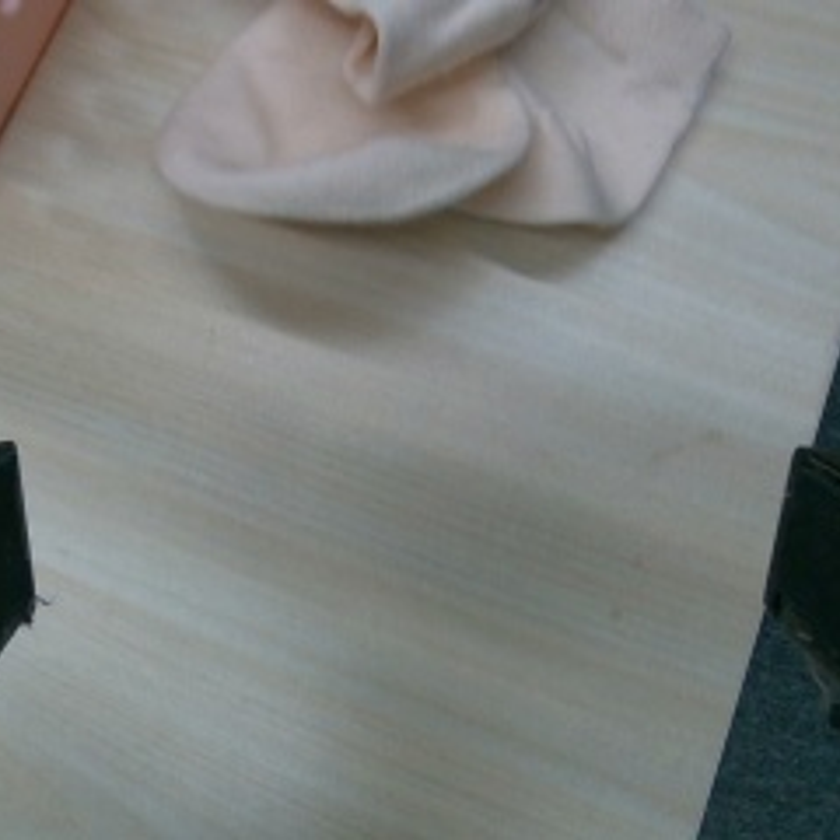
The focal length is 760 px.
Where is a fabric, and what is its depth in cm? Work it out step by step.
Position in the image: (568, 82)
Edges: (173, 112), (691, 112)
Size in the image = 691 - 173 = 518 px
Physical size ≈ 11.8 cm
Distance from the camera = focal length × physical size / size in the image = 760 × 11.8 / 518 = 17.3 cm
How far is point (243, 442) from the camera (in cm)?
17.4
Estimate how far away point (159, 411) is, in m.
0.177
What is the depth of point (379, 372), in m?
0.174
